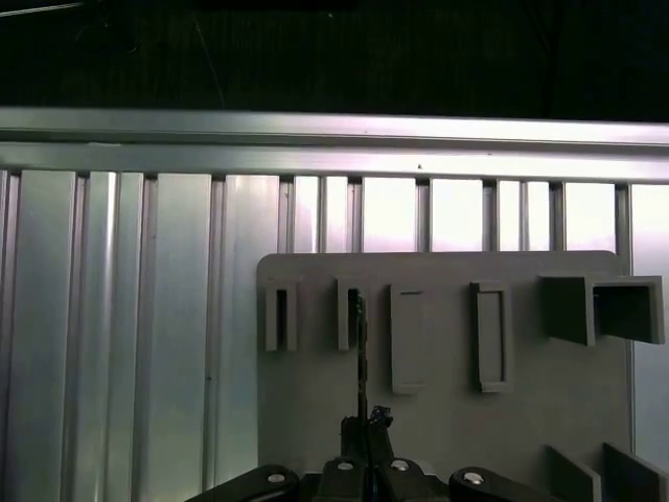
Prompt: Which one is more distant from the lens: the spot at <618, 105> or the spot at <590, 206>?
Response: spot at <618, 105>

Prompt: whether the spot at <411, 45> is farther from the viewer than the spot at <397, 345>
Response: yes

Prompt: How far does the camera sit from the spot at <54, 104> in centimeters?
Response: 102.7

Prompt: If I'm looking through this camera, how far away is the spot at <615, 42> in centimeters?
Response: 106.2

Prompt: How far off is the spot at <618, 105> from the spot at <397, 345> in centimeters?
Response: 117.1

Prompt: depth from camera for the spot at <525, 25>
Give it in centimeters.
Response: 105.7

